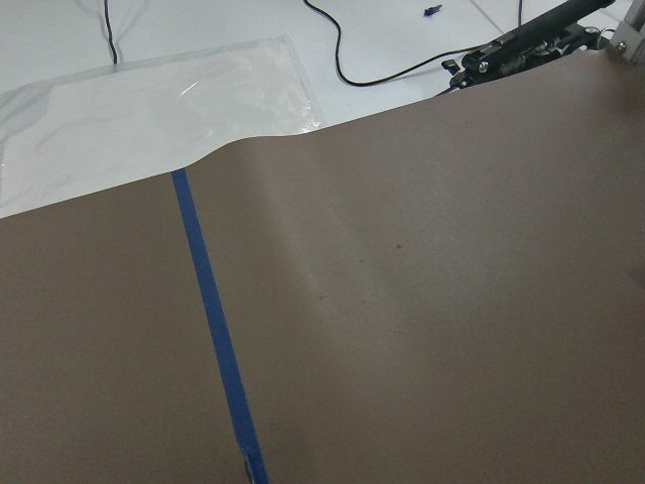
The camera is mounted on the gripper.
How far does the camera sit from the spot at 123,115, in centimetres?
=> 52.2 centimetres
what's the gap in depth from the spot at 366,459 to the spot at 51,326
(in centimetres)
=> 4.4 centimetres
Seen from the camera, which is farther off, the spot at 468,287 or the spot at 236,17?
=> the spot at 236,17
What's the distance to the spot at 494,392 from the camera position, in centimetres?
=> 24.8 centimetres
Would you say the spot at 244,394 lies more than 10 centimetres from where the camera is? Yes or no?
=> yes
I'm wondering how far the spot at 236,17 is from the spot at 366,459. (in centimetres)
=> 57.6 centimetres
